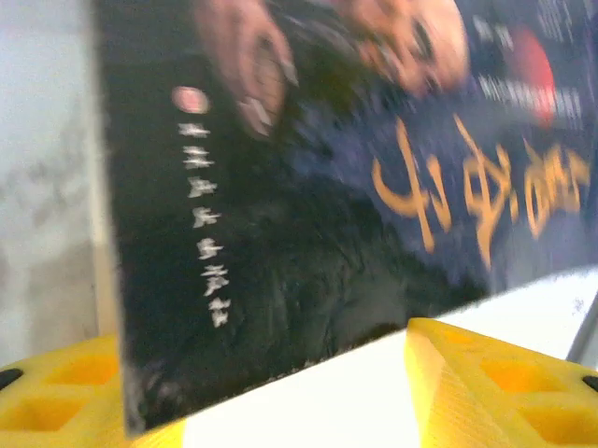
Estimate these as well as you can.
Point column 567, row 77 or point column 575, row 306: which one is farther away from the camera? Point column 575, row 306
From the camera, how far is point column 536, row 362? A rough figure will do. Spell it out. Sixty-eight millimetres
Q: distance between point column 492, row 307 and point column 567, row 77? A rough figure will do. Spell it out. One hundred three millimetres
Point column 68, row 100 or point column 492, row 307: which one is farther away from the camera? Point column 492, row 307
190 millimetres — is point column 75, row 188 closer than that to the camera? Yes
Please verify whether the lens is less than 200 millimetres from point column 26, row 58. Yes
